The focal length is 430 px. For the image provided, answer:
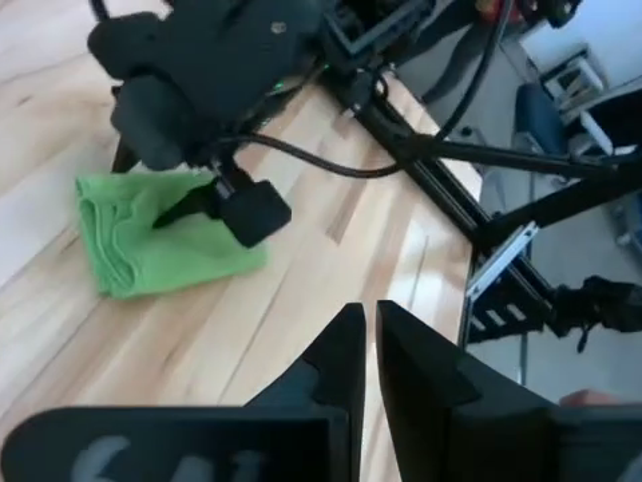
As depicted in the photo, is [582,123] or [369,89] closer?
[369,89]

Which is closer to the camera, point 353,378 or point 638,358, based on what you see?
point 353,378

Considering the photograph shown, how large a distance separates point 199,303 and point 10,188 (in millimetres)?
163

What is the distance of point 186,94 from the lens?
0.237 m

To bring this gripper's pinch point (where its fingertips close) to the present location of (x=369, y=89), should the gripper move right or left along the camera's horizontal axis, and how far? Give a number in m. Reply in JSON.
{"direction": "right", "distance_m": 0.060}

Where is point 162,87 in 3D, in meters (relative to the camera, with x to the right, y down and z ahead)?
(-0.088, -0.085, 0.242)

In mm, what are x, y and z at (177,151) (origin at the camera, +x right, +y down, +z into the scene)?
(-85, -53, 259)

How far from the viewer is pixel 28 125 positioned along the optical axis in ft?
1.107

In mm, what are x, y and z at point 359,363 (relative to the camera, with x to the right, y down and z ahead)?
(6, 21, 73)

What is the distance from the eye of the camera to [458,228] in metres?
0.728

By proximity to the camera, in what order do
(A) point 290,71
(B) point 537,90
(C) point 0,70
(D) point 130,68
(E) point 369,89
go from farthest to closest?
(B) point 537,90
(E) point 369,89
(C) point 0,70
(D) point 130,68
(A) point 290,71

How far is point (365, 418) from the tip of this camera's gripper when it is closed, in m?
0.375

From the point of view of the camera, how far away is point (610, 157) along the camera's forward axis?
1.921 ft

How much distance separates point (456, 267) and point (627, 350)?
13.056 feet

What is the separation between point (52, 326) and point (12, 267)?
0.048m

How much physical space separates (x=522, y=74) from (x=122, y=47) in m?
4.520

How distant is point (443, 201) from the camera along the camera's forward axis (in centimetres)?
70.4

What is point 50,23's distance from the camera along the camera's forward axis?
1.246 feet

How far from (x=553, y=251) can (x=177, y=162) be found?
3536 mm

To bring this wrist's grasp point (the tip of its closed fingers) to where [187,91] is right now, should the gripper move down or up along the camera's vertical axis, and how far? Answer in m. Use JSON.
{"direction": "up", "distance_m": 0.101}

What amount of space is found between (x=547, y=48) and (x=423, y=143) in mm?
4116

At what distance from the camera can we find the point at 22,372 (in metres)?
0.278

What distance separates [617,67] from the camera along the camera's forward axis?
369.2 centimetres

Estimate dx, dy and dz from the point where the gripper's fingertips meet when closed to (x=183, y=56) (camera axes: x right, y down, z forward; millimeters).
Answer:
(-84, -117, 120)

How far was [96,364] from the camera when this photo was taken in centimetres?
30.8

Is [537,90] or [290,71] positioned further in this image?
[537,90]

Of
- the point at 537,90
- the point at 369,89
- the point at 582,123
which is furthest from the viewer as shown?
the point at 537,90
